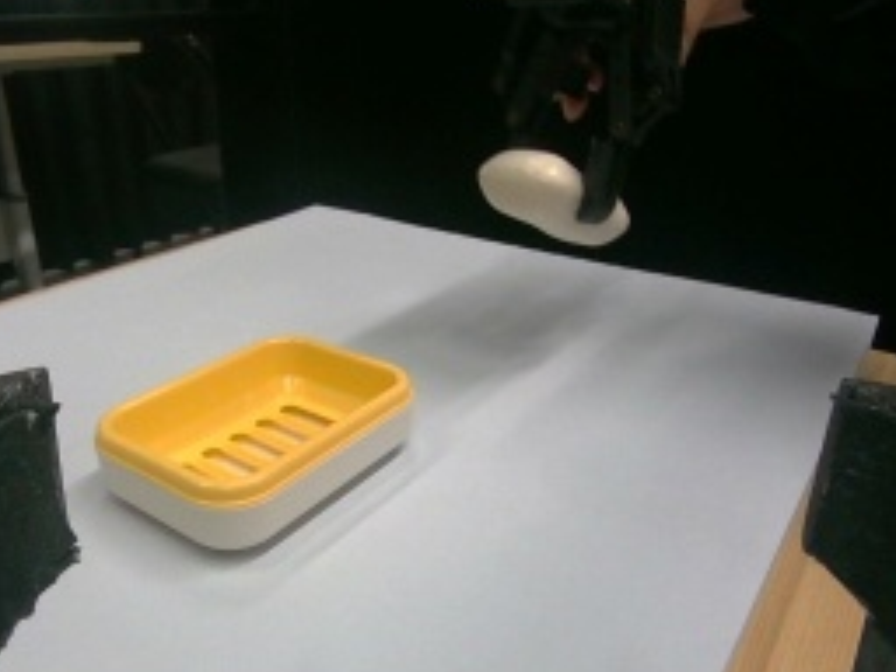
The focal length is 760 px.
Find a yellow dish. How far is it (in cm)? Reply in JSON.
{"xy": [257, 435], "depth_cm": 36.4}
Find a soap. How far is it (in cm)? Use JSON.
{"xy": [554, 197], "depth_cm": 37.2}
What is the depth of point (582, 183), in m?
0.379
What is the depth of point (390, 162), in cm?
101.8
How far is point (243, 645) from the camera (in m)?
0.259
